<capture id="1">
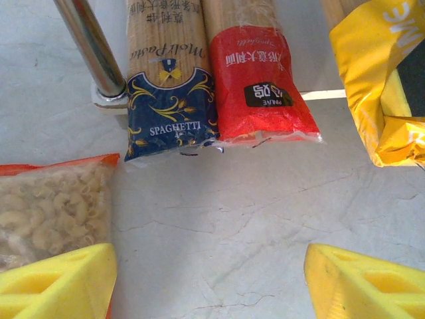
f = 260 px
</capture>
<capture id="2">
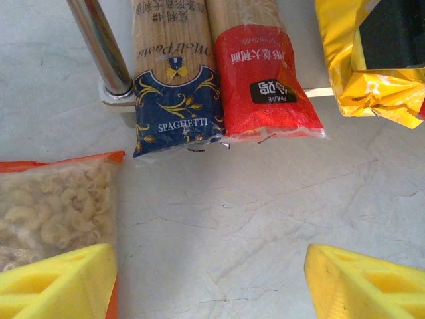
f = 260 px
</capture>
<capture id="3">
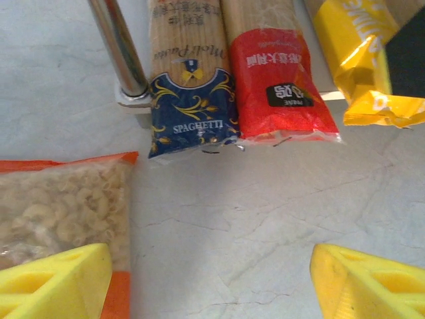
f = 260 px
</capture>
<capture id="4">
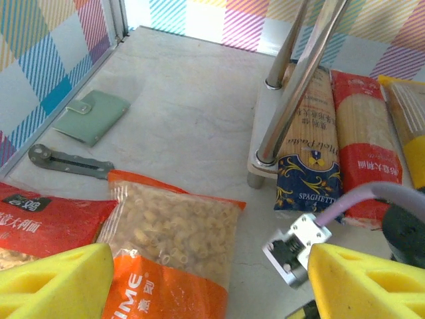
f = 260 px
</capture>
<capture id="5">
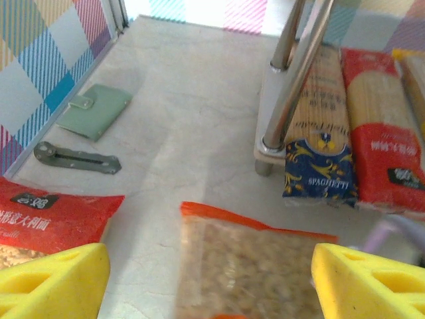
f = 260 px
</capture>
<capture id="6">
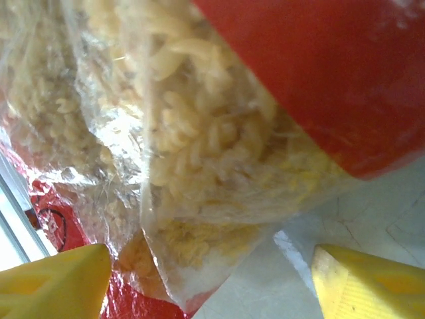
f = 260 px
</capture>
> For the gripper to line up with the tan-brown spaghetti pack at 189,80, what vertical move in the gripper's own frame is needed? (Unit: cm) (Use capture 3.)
3.6 cm up in the tool frame.
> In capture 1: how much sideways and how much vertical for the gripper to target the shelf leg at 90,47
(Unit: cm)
8.4 cm to the left and 6.4 cm up, then it's aligned.
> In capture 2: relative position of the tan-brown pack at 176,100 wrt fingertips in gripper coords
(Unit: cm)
Estimate: 2.7 cm to the left, 2.3 cm up and 14.4 cm forward.
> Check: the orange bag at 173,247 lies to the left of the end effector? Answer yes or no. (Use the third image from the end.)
yes
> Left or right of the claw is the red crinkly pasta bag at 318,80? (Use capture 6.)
Looks like right.
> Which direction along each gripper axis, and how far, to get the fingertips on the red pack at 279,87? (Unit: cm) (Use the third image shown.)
Estimate: 5.6 cm to the right, 3.3 cm up and 14.5 cm forward.
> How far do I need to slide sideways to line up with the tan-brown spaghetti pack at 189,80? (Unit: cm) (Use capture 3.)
1.7 cm to the left, approximately.
